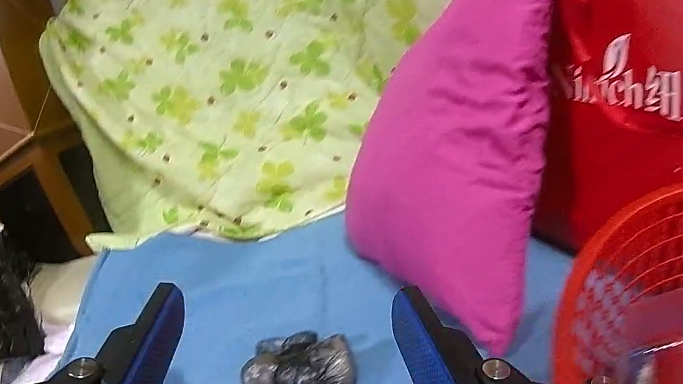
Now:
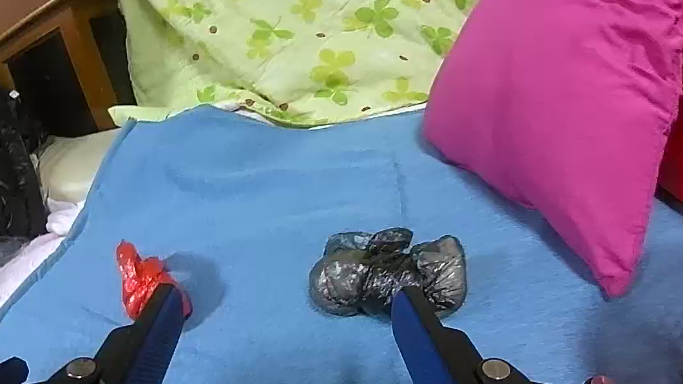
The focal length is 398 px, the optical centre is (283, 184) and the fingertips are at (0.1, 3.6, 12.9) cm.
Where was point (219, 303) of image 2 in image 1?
out of view
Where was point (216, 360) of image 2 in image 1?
out of view
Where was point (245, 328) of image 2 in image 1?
out of view
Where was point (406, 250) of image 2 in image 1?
[306, 349]
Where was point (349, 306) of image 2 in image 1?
out of view
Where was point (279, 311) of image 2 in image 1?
out of view
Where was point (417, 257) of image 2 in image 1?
[312, 354]
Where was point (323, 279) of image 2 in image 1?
[247, 378]
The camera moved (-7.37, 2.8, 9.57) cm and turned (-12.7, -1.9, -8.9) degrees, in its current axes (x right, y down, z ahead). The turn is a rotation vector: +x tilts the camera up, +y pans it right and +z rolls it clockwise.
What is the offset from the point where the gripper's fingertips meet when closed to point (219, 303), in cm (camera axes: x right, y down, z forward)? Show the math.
In image 1: out of view, so can't triangulate
Estimated depth ≈ 36.4 cm
Right of the camera ≈ -6.1 cm
Down from the camera ≈ 11.3 cm
From the fingertips = (right, down, depth) − fingertips = (-6.1, 11.3, 36.4) − (0.1, 3.6, 12.9) = (-6.2, 7.7, 23.5) cm
Between the fingers? no
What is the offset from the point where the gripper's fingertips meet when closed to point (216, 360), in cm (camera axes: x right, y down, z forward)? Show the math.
In image 1: out of view, so can't triangulate
Estimated depth ≈ 29.8 cm
Right of the camera ≈ -5.4 cm
Down from the camera ≈ 14.3 cm
From the fingertips = (right, down, depth) − fingertips = (-5.4, 14.3, 29.8) − (0.1, 3.6, 12.9) = (-5.5, 10.7, 16.9) cm
Between the fingers? no
